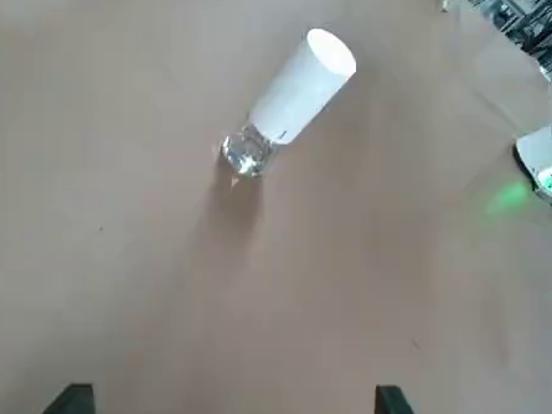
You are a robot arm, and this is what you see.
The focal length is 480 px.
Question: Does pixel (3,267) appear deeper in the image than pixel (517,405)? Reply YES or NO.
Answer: NO.

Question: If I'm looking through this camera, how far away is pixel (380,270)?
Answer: About 631 mm.

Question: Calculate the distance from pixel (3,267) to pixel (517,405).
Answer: About 647 mm.

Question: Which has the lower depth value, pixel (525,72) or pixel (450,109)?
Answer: Pixel (450,109).

